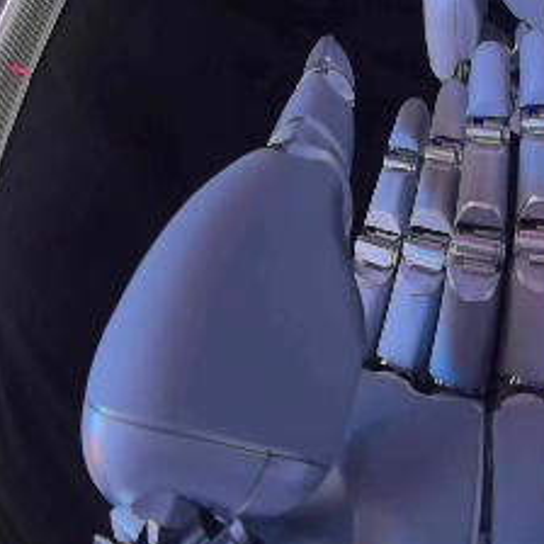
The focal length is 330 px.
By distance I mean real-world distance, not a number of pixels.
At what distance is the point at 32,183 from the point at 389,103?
98.2 centimetres

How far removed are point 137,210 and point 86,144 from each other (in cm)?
24.9

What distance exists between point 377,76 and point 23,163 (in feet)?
3.420

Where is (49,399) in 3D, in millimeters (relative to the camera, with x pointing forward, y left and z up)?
(773, 584, -297)

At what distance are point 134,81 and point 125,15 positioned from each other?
20.3 centimetres

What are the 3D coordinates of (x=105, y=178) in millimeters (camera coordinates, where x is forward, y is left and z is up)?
(737, 406, 163)

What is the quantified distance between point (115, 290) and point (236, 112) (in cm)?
41.4

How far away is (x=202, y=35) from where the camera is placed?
26.13 inches

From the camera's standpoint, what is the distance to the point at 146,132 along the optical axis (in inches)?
27.58

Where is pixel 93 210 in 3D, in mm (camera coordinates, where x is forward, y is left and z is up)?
(745, 438, 102)

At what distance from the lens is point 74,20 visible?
0.832 meters

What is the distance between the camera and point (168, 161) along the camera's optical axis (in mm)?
676

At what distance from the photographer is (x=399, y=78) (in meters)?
0.519

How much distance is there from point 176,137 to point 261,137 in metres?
0.198

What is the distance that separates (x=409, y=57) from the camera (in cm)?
51.1

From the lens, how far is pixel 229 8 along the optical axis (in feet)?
2.113

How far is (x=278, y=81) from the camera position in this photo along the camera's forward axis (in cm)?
60.0

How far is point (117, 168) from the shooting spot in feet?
2.378
